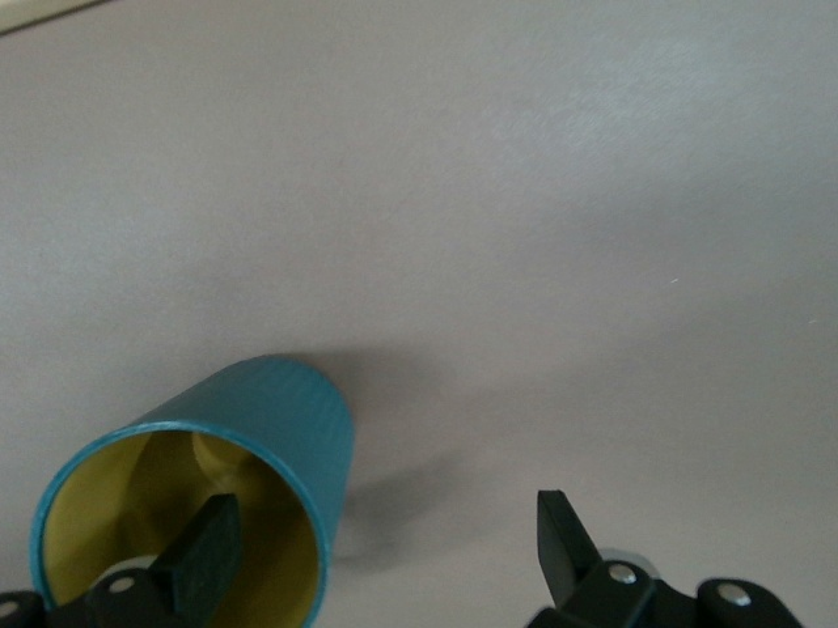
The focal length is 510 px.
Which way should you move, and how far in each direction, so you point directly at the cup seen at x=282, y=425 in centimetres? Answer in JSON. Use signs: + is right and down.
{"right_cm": -3.2, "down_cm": -2.8}
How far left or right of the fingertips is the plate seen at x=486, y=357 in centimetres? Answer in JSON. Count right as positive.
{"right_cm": null}
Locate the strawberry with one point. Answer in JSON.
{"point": null}
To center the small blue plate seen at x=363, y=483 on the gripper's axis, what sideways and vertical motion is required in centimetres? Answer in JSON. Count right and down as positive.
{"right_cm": null, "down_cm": null}
